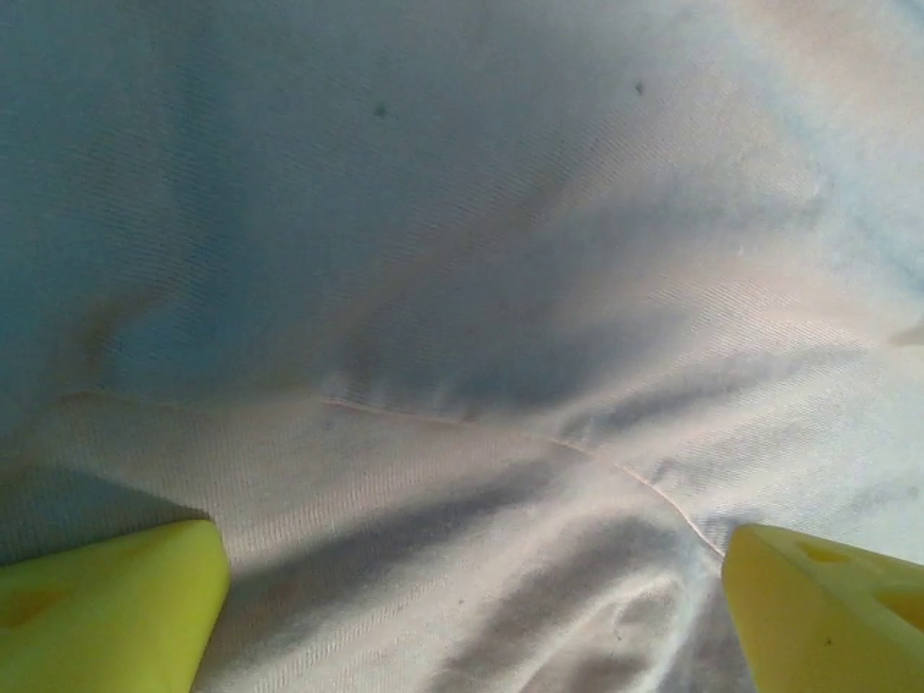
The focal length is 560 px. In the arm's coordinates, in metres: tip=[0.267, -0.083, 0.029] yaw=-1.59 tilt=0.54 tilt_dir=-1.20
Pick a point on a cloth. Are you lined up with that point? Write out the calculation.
Cloth: at (482, 302)
Spot straight below the gripper: (425, 501)
Offset right in the picture ≈ 0.011 m
Offset up in the picture ≈ 0.038 m
Picture right, in the arm's axes = (cos(yaw), sin(yaw)) = (cos(-1.59), sin(-1.59)) = (-0.019, -1.000)
Picture up, in the arm's axes = (-sin(yaw), cos(yaw)) = (1.000, -0.019)
Move = offset right × picture right + offset up × picture up = 0.011 × (-0.019, -1.000) + 0.038 × (1.000, -0.019) = (0.038, -0.012) m
Goal = tip + move = (0.267, -0.083) + (0.038, -0.012) = (0.305, -0.095) m
Length of the move = √(0.038² + (-0.012)²) = 0.040 m
Lined up (within 0.02 m)? 0.040 ≥ 0.02, so no
